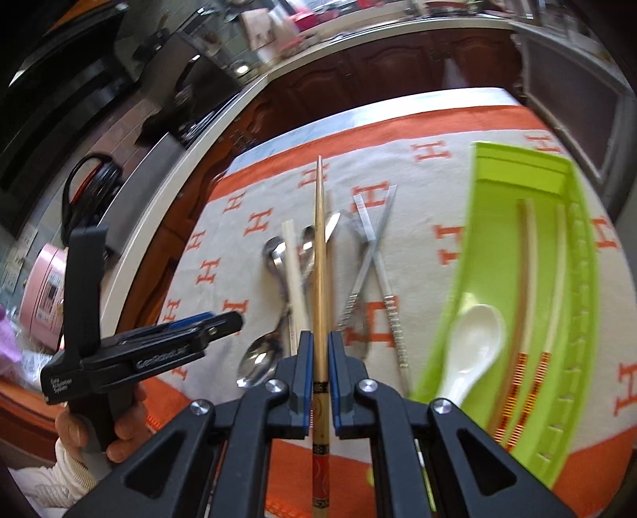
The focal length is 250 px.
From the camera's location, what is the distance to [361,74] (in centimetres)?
72.2

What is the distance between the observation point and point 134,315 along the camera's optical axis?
0.411 metres

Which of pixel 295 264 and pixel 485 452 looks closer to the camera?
pixel 485 452

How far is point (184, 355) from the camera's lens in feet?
0.425

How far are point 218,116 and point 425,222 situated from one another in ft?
2.526

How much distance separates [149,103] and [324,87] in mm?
887

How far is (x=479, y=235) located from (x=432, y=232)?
47 millimetres

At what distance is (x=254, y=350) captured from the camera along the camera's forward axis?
22.7 cm

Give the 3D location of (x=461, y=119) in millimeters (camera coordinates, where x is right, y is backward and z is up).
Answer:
(215, -266, 235)

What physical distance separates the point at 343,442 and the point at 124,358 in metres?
0.169

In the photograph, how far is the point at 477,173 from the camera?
19.4cm

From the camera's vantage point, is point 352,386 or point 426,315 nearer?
point 352,386

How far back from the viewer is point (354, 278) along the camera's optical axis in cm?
23.3

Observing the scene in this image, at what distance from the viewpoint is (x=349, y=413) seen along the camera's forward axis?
70mm

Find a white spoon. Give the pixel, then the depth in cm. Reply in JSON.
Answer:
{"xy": [472, 351], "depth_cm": 14.8}

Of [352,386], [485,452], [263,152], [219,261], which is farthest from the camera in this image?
[263,152]

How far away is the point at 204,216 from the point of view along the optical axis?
0.472 m

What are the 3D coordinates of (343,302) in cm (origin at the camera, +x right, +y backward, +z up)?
(2.2, -22.6, -2.5)
